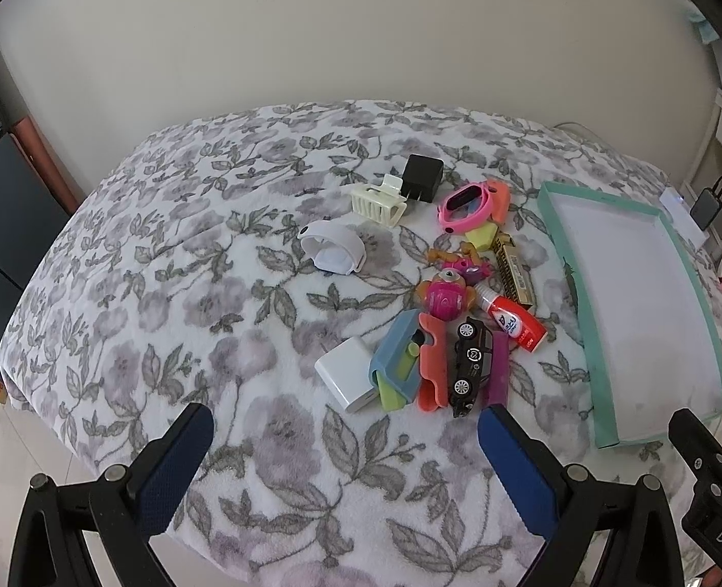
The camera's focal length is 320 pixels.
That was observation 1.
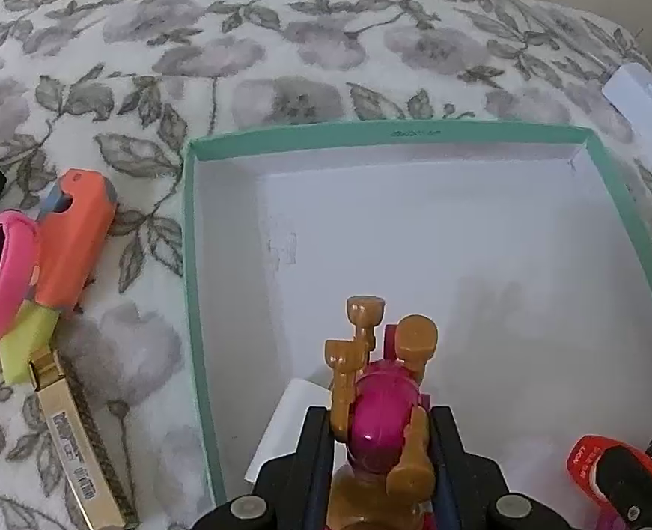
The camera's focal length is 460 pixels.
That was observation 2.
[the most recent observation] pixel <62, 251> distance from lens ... 18.2 centimetres
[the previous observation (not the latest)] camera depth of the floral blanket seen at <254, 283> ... 29.8 centimetres
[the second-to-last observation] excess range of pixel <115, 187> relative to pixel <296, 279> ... 19.5 centimetres
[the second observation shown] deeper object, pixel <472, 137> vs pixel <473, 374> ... pixel <472, 137>
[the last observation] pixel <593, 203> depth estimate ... 24.3 centimetres
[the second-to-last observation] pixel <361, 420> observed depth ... 21.8 centimetres
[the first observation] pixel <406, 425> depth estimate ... 21.3 centimetres
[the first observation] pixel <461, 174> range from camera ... 36.8 centimetres
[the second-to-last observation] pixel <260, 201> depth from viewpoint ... 36.3 centimetres
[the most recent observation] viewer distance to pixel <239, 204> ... 21.9 centimetres
